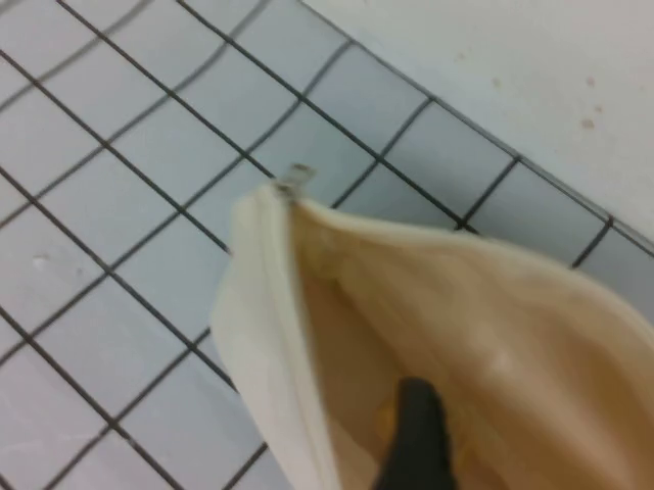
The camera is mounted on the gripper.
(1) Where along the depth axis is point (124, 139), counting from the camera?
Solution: 30.2 centimetres
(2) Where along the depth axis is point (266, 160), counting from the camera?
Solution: 30.8 centimetres
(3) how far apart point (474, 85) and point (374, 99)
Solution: 5.4 centimetres
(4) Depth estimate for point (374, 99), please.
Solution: 32.6 centimetres
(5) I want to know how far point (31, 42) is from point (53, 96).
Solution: 3.6 centimetres
